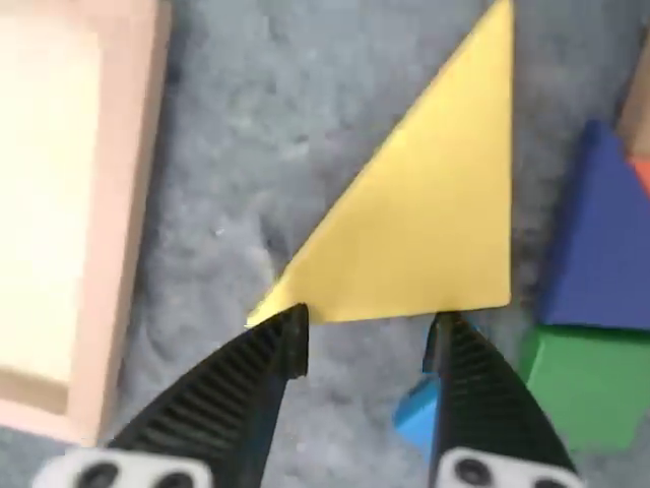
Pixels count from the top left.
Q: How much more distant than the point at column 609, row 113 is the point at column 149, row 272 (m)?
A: Approx. 0.021m.
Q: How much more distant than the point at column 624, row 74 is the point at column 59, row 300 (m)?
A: Approx. 0.027m.
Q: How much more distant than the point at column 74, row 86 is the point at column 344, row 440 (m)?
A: Approx. 0.040m.
